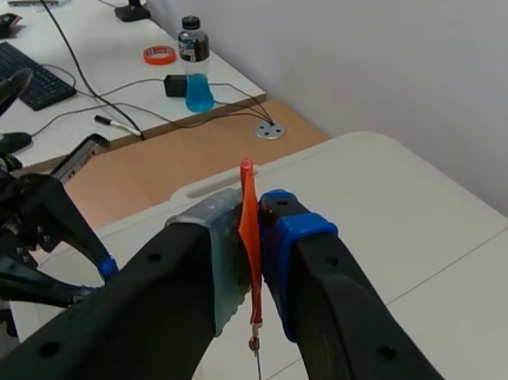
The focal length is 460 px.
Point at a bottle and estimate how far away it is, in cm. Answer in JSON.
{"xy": [193, 40], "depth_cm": 100.9}
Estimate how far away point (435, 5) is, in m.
0.709
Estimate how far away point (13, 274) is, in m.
0.258
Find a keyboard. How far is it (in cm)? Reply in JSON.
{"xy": [2, 59], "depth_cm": 125.2}
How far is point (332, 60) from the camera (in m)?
0.958
